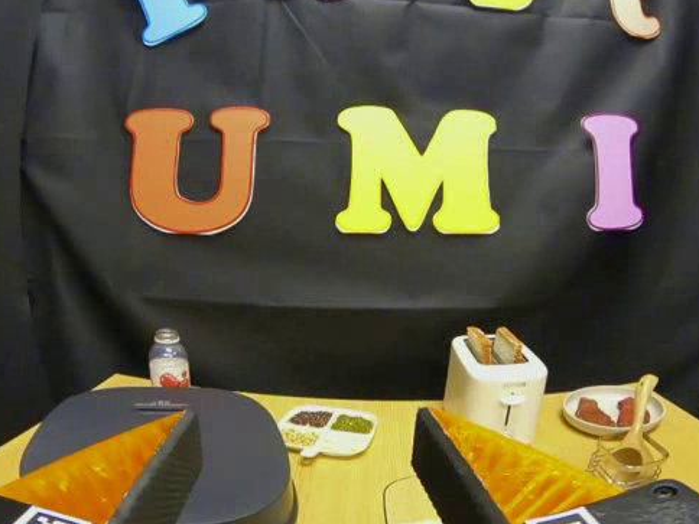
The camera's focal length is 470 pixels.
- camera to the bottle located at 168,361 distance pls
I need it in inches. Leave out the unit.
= 25
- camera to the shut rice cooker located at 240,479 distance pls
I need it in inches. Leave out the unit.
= 11
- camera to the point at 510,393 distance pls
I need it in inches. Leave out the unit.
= 23
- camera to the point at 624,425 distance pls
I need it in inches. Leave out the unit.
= 25
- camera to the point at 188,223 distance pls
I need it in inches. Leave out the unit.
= 35
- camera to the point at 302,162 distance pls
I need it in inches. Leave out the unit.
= 36
